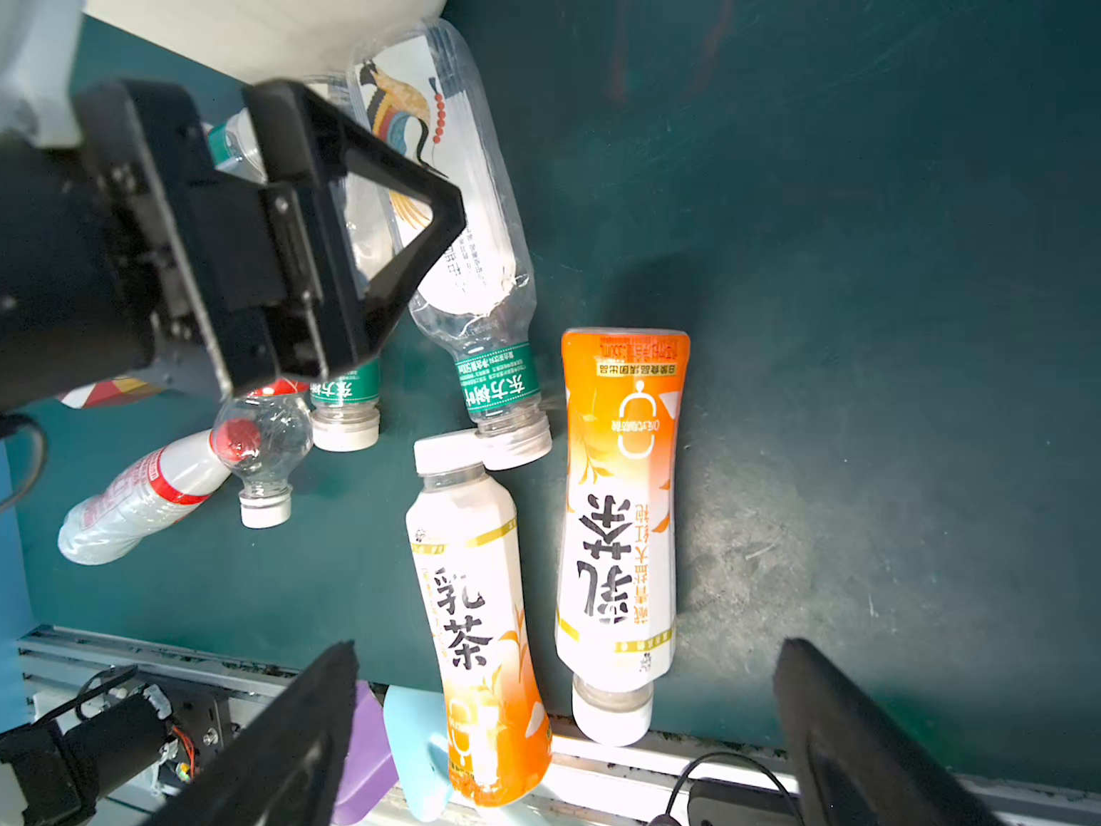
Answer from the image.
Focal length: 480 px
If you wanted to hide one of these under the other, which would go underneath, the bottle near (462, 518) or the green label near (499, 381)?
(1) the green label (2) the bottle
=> 1
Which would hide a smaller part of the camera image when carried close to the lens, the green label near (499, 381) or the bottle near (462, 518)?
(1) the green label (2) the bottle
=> 1
